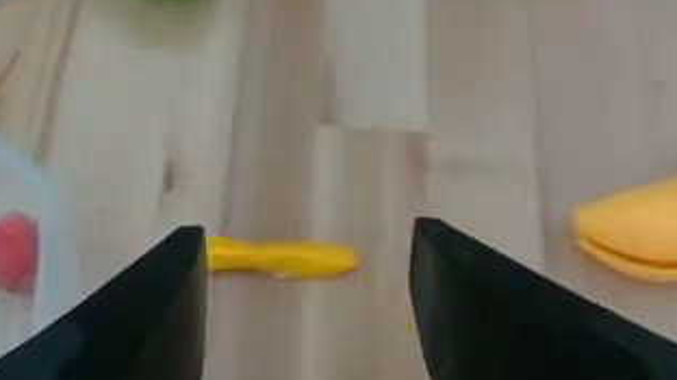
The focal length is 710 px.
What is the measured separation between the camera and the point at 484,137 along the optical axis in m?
0.294

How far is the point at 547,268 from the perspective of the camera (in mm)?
277

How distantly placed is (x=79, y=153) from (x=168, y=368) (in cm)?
22.4

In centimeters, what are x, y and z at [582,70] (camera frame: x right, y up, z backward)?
(10.1, 5.1, -30.8)

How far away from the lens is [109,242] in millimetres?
268

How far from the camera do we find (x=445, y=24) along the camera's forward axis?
1.026 feet

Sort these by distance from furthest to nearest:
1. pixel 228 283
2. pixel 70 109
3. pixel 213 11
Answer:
1. pixel 213 11
2. pixel 70 109
3. pixel 228 283

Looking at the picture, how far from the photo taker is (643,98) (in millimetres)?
305

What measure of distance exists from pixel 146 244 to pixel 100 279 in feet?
0.071

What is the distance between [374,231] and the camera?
0.277m

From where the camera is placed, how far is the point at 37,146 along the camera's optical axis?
0.918 feet

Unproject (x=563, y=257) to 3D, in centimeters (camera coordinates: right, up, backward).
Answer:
(8.2, -2.4, -27.9)

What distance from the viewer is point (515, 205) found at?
28.5 centimetres

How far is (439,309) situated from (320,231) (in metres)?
0.180

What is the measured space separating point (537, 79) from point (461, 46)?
34mm

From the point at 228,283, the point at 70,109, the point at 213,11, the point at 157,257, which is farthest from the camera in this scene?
the point at 213,11

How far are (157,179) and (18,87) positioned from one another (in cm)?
7.8

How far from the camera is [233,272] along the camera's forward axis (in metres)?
0.268

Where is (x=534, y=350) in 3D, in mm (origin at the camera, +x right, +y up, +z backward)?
(19, -15, -73)

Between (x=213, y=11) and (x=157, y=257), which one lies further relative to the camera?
(x=213, y=11)

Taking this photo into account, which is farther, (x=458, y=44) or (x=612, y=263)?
(x=458, y=44)

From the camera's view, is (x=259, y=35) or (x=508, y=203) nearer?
(x=508, y=203)

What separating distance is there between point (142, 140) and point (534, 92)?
0.164 metres
